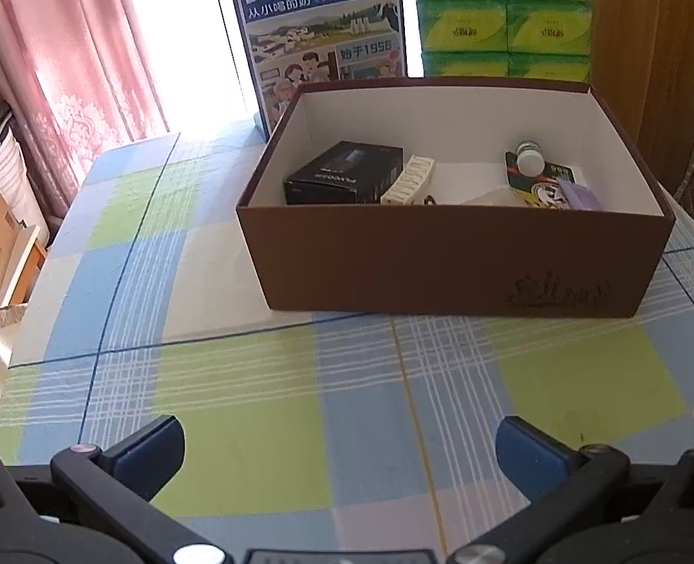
**Distance to the spot at pixel x=393, y=407 exceeds distance to the spot at pixel x=437, y=510 by how much? Tell me briefly.**
Approximately 6.5 cm.

**I need the actual distance from the spot at pixel x=518, y=367 to the spot at pixel x=457, y=403, not the on-screen one. Tell me briefly.**
~6.2 cm

**Guess how far the spot at pixel x=88, y=500 is from the lens. Answer in a sentence.**
It's about 6.9 cm away.

**what depth is the spot at pixel x=457, y=403 at
Answer in a sentence.**
It's 36.0 cm away.

**At what distance from the camera does the spot at pixel x=518, y=367 appear? Tell me briefly.**
37.4 cm from the camera.

